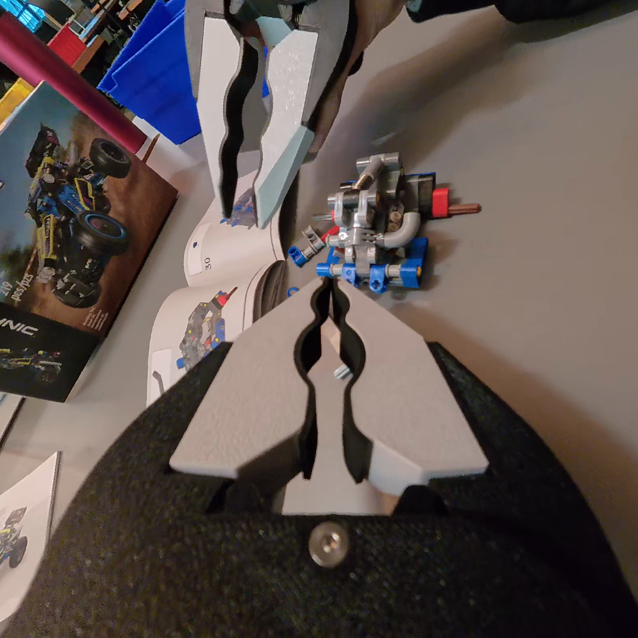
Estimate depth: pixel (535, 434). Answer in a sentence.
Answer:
It's about 6.9 cm away.
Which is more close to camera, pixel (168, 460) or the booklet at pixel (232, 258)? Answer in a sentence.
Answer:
Pixel (168, 460) is closer to the camera.
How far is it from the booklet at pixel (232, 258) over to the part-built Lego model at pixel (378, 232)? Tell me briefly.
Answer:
Straight line: 14.5 cm.
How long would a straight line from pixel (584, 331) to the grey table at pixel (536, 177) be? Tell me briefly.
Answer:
Somewhere around 8.9 cm.
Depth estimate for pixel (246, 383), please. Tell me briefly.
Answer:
About 8.4 cm.
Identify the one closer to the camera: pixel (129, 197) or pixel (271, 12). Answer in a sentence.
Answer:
Pixel (271, 12) is in front.
